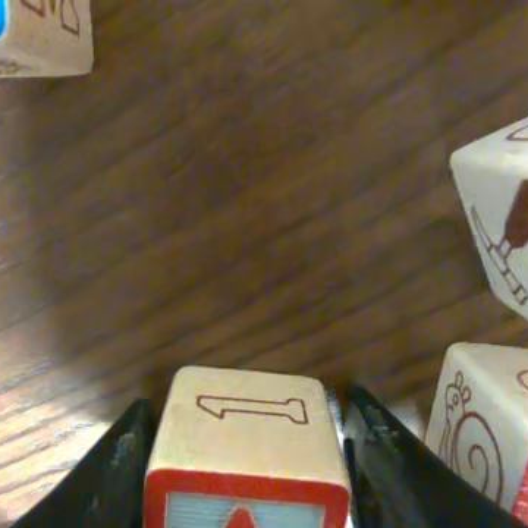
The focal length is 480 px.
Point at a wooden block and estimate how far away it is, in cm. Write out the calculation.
Location: (247, 470)
Edge pixels: (154, 447), (339, 447)
Size in the image = 339 − 154 = 185 px
True size ≈ 3.0 cm
Depth = focal length × true size / size in the image = 480 × 3.0 / 185 = 7.8 cm
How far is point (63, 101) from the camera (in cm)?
8.4
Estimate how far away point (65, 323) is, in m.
0.094
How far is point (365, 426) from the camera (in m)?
0.081
